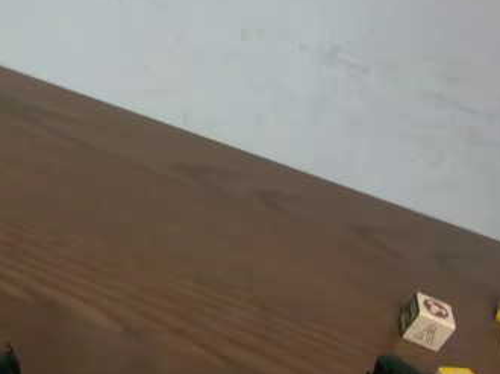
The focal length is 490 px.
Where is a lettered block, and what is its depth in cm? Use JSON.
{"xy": [426, 315], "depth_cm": 38.5}
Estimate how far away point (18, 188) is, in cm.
41.1
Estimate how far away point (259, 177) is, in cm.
56.2
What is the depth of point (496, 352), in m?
0.423
